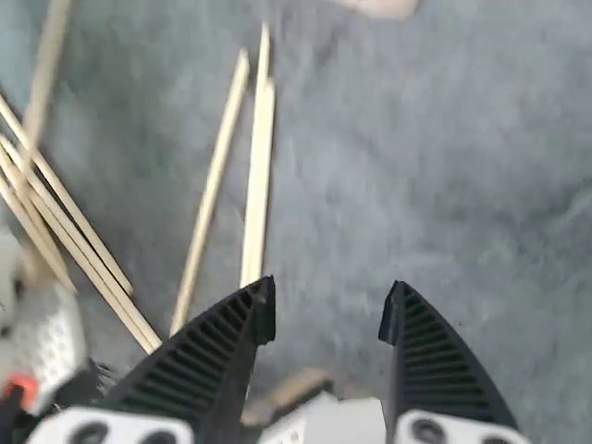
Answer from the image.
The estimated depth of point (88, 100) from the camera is 0.255 meters.
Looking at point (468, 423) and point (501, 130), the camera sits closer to point (468, 423).
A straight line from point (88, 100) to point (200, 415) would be 0.233 meters long.
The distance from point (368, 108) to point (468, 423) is 0.191 meters.
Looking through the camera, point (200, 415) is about 0.079 meters away.
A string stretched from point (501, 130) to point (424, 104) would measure 0.044 meters.
